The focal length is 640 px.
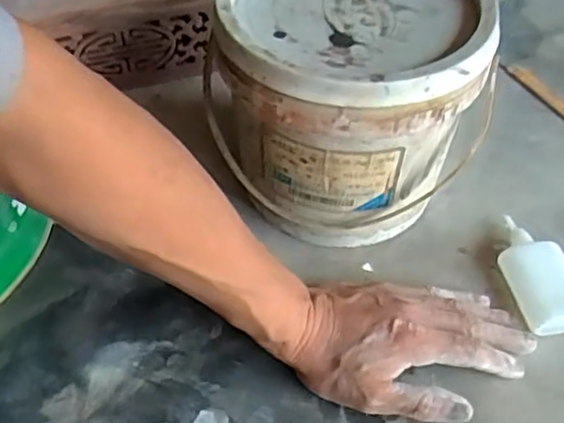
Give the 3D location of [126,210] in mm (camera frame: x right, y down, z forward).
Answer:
(-77, 0, 315)

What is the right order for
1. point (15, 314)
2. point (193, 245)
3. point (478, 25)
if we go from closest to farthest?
1. point (193, 245)
2. point (478, 25)
3. point (15, 314)

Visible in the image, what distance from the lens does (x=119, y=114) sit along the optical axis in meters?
0.304

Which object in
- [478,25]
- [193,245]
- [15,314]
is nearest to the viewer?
[193,245]

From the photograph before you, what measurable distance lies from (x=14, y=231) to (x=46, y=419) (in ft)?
0.455

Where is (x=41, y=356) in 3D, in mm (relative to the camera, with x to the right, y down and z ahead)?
(-165, 100, 438)

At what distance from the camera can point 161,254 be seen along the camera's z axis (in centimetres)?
33.9

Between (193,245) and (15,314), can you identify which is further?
(15,314)

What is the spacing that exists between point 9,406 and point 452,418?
286 mm

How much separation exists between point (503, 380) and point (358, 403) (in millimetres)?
108

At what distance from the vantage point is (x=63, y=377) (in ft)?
1.399

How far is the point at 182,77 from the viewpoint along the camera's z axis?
0.650m

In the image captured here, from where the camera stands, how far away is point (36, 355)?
0.439m

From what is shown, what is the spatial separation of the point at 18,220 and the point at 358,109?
26.0 centimetres

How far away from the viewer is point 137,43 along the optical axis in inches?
23.81

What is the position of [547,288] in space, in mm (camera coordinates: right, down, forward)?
(198, 57, 471)

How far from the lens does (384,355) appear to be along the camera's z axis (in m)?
0.407

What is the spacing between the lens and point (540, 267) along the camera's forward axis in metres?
0.478

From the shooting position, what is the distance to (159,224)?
1.078 ft

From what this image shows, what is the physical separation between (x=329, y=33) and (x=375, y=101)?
0.075 m

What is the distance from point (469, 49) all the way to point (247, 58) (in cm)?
13.7
